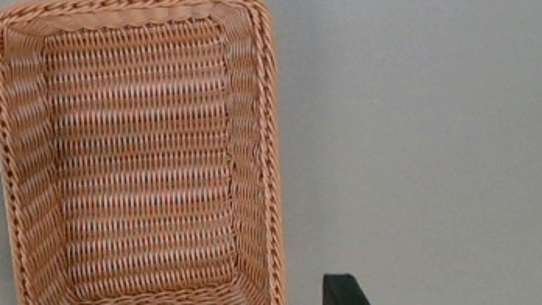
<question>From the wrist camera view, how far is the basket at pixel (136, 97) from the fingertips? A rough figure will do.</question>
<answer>Approximately 41 cm.</answer>
